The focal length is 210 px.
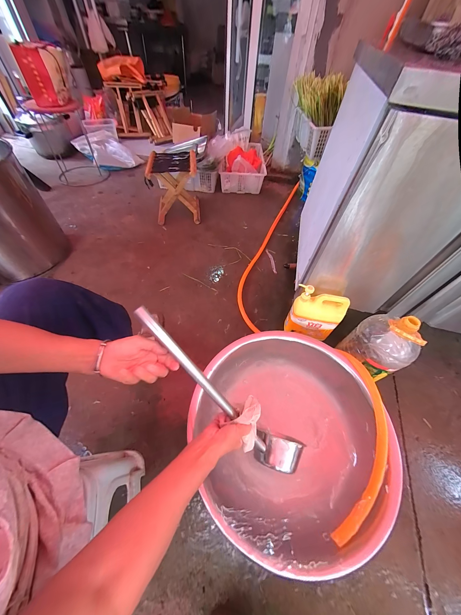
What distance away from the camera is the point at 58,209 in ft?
4.636

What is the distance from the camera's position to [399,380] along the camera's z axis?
0.838m

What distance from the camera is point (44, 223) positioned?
1.175 m

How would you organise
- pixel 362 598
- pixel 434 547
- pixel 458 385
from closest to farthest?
pixel 362 598 → pixel 434 547 → pixel 458 385

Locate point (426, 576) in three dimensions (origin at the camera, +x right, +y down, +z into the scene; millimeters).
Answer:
(499, 685, 538)

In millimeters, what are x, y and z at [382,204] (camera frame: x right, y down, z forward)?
(370, -249, 520)

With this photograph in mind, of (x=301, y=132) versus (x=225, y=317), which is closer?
(x=225, y=317)

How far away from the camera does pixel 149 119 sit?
2.062m

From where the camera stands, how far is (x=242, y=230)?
55.24 inches

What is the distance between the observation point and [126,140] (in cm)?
216.1

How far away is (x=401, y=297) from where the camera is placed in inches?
29.50

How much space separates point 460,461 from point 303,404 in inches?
22.07

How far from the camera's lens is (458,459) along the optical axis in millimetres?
692

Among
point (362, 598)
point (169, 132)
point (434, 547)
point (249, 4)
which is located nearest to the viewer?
point (362, 598)

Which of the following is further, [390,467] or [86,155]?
[86,155]

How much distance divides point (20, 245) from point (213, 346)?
43.78 inches

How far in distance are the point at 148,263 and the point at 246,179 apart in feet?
3.170

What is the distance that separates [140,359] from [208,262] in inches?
34.37

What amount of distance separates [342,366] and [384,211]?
456mm

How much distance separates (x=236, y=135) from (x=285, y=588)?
2.242m

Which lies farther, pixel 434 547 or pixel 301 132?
pixel 301 132

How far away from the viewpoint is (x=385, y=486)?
1.710ft

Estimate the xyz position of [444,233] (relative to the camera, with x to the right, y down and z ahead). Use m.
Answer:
(0.571, -0.197, 0.571)
